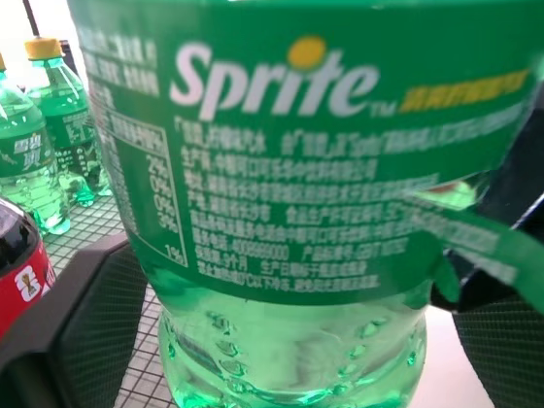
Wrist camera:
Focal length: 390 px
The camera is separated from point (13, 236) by 16.3 cm.
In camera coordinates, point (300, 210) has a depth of 5.0 cm.
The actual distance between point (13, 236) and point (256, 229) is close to 15.7 cm.
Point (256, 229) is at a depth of 5.3 cm.
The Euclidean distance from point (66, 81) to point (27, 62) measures 3.4 cm.
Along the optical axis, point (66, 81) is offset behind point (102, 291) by 27.8 cm.
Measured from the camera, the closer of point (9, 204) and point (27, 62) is point (9, 204).
